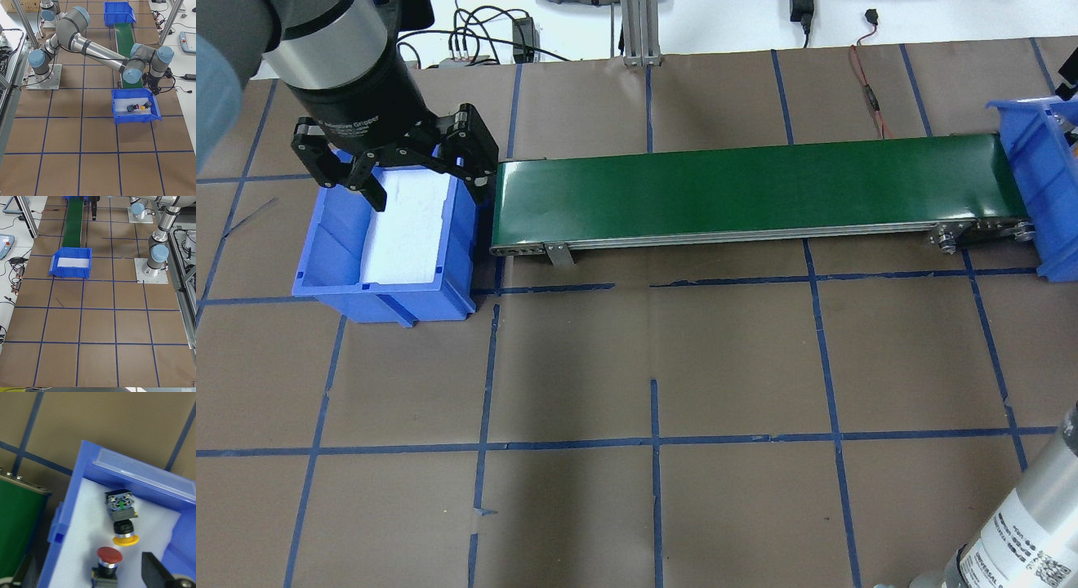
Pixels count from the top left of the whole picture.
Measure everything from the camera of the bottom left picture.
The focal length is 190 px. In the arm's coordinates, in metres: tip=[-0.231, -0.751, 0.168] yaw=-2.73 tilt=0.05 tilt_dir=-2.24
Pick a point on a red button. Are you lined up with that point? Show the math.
Red button: pixel (109, 555)
Spot straight below the gripper: (77, 519)
Gap right in the image ≈ 0.046 m
Gap up in the image ≈ -0.050 m
Image right, in the arm's axes = (cos(yaw), sin(yaw)) = (cos(-2.73), sin(-2.73)) = (-0.916, -0.400)
Image up, in the arm's axes = (-sin(yaw), cos(yaw)) = (0.400, -0.916)
Move = gap right × image right + gap up × image up = 0.046 × (-0.916, -0.400) + (-0.050) × (0.400, -0.916) = (-0.062, 0.027) m
Target = tip + move = (-0.231, -0.751) + (-0.062, 0.027) = (-0.293, -0.724) m
Length of the move = √((-0.062)² + 0.027²) = 0.068 m
Lined up (within 0.02 m)? 0.068 ≥ 0.02, so no
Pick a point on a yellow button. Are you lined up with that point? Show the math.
Yellow button: pixel (125, 540)
Spot straight below the gripper: (77, 519)
Gap right in the image ≈ 0.071 m
Gap up in the image ≈ -0.031 m
Image right, in the arm's axes = (cos(yaw), sin(yaw)) = (cos(-2.73), sin(-2.73)) = (-0.916, -0.400)
Image up, in the arm's axes = (-sin(yaw), cos(yaw)) = (0.400, -0.916)
Move = gap right × image right + gap up × image up = 0.071 × (-0.916, -0.400) + (-0.031) × (0.400, -0.916) = (-0.077, 0.000) m
Target = tip + move = (-0.231, -0.751) + (-0.077, 0.000) = (-0.308, -0.751) m
Length of the move = √((-0.077)² + 0.000²) = 0.077 m
Lined up (within 0.02 m)? 0.077 ≥ 0.02, so no
